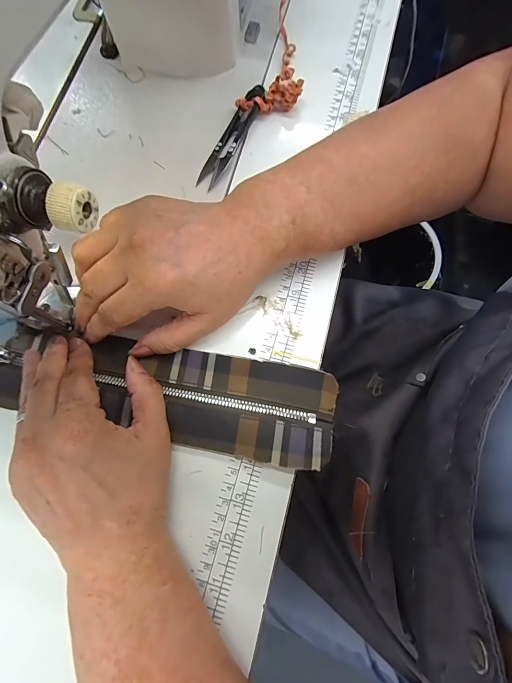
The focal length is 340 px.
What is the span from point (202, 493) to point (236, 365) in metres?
0.089

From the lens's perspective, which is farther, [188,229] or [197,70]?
[197,70]

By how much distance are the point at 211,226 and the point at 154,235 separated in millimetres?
37

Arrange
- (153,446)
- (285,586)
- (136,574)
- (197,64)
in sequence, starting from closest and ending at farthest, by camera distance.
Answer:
(136,574)
(153,446)
(197,64)
(285,586)

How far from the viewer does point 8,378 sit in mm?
251

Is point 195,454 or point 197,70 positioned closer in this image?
point 195,454

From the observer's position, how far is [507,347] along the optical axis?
20.0 centimetres

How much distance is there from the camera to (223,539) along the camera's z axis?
21.9cm

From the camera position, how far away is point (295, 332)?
252 millimetres

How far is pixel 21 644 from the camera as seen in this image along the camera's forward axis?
210 millimetres

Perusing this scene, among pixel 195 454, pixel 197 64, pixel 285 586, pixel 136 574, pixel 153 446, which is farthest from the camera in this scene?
pixel 285 586

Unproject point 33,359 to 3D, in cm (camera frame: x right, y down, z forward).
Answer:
(-15.8, 1.3, 23.7)

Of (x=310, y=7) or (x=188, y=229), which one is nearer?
(x=188, y=229)

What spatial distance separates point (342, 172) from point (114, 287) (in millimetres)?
169

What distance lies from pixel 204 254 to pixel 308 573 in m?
0.346

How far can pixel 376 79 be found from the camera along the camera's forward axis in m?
0.322

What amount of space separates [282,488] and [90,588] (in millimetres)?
119

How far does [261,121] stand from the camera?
0.300 metres

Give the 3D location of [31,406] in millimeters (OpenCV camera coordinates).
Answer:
(-131, 38, 196)

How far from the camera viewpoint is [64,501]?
18.0 cm

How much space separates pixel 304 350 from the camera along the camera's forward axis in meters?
0.249

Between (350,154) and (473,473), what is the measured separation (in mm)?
208

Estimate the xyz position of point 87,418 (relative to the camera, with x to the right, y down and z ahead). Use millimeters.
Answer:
(-94, 43, 188)
